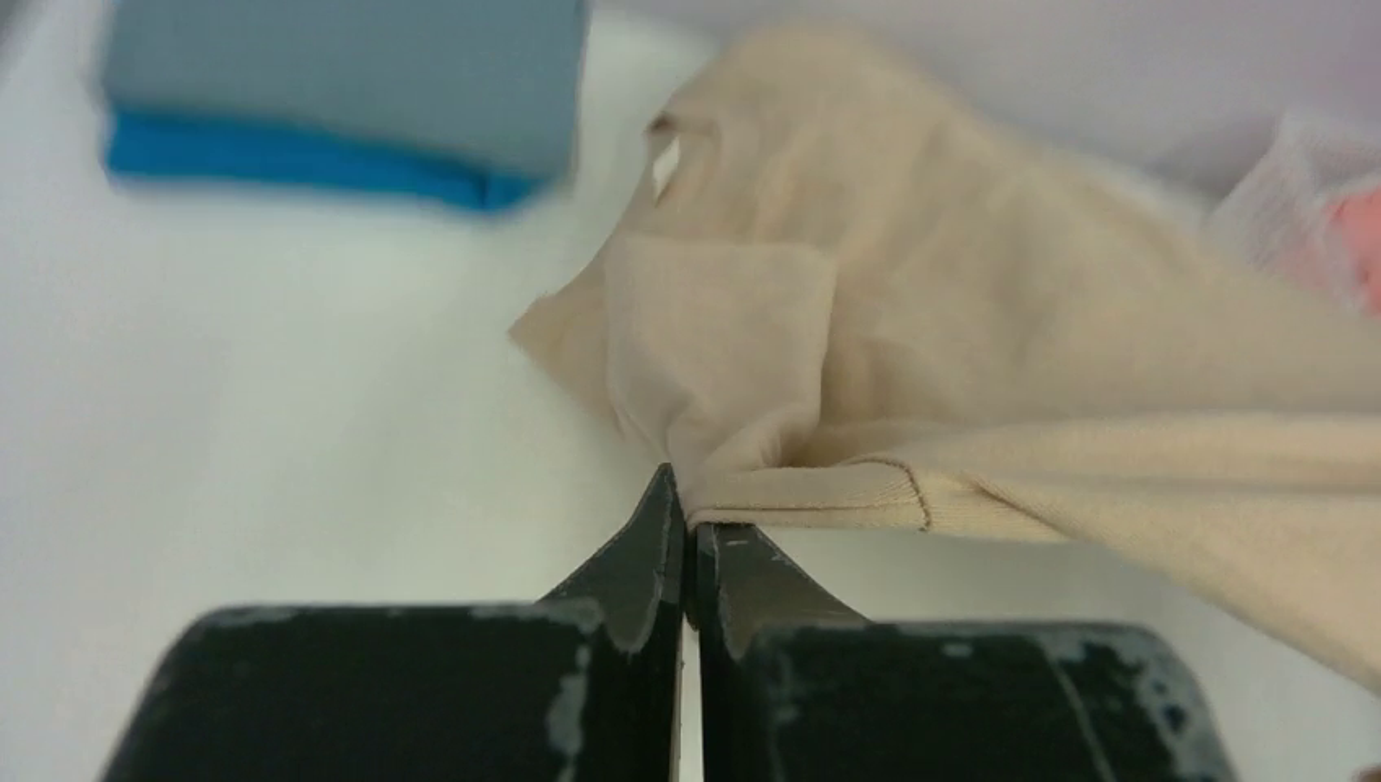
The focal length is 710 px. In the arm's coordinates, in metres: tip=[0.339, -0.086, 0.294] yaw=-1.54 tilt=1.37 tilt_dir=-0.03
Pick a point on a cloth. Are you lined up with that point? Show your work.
Cloth: pixel (434, 77)
Spot straight below the gripper: (550, 648)
Error right in the image ≈ -0.107 m
Error up in the image ≈ 0.313 m
Image right, in the arm's axes = (cos(yaw), sin(yaw)) = (cos(-1.54), sin(-1.54)) = (0.031, -1.000)
Image up, in the arm's axes = (-sin(yaw), cos(yaw)) = (1.000, 0.031)
Move = error right · image right + error up · image up = -0.107 · (0.031, -1.000) + 0.313 · (1.000, 0.031) = (0.310, 0.117) m
Target = tip + move = (0.339, -0.086) + (0.310, 0.117) = (0.649, 0.031) m
Distance to move = √(0.310² + 0.117²) = 0.331 m
Lined up (within 0.02 m)? 0.331 ≥ 0.02, so no
